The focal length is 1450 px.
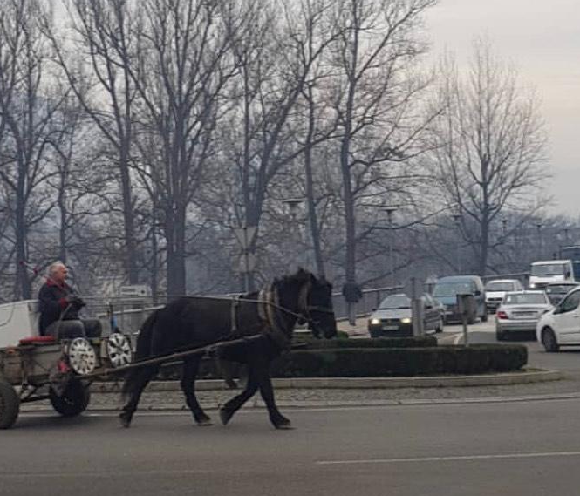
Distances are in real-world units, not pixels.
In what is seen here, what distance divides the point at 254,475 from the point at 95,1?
4700cm

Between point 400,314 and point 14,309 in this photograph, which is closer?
point 14,309

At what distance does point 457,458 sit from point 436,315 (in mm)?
36099

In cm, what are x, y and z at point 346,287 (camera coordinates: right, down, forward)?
(89, 62, 2276)

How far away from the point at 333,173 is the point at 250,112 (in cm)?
612

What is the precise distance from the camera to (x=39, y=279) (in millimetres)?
61163

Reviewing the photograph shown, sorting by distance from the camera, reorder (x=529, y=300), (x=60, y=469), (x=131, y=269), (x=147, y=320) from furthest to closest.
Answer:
1. (x=131, y=269)
2. (x=529, y=300)
3. (x=147, y=320)
4. (x=60, y=469)

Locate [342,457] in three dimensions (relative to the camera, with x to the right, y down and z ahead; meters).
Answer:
(0.52, 2.10, 14.52)

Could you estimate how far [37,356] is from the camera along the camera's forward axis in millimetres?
18280

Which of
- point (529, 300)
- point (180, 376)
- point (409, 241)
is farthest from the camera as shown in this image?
point (409, 241)

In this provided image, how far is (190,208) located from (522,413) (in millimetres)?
43199

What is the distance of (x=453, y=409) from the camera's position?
20.0 m

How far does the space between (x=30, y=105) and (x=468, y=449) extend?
45970mm

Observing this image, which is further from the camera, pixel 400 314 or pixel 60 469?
pixel 400 314

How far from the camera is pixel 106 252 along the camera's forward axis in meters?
59.1

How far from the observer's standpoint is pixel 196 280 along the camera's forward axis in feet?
220

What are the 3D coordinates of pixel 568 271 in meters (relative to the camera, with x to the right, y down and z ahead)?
(15.13, 1.28, 79.01)

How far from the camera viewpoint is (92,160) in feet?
192

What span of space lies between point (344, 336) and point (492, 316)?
135 feet

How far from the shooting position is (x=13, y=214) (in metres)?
59.3

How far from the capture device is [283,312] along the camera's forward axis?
57.1 ft

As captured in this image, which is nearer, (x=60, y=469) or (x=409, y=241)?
(x=60, y=469)

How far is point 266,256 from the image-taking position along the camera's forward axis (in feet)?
214
